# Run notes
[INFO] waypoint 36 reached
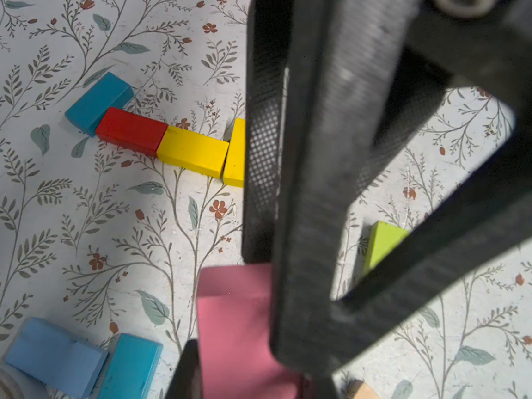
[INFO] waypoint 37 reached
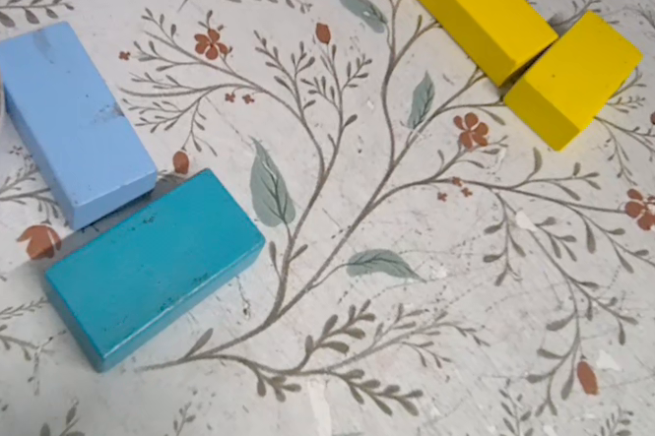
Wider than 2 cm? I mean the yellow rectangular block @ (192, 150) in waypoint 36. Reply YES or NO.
YES.
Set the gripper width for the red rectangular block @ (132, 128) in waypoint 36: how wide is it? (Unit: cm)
Around 3.1 cm.
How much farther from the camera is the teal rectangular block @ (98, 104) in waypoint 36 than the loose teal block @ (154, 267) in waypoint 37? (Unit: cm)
11.0 cm.
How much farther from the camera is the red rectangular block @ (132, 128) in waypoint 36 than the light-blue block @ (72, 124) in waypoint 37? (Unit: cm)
8.6 cm.
